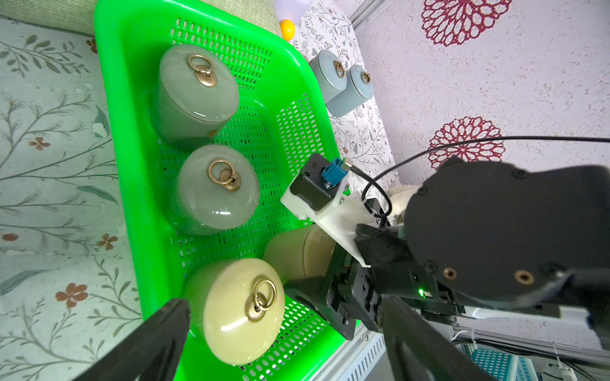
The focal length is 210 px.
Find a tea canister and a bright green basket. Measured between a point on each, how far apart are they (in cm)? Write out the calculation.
Tea canister: pixel (195, 101), depth: about 19.6 cm
Bright green basket: pixel (278, 129), depth: about 37.1 cm
Difference across the image: about 6.9 cm
Depth difference = 37.1 - 19.6 = 17.5 cm
Straight-line distance = sqrt(difference across the image^2 + depth difference^2) = sqrt(6.9^2 + 17.5^2) = 18.8 cm
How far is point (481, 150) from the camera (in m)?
0.584
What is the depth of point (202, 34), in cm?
24.3
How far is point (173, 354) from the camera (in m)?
0.082
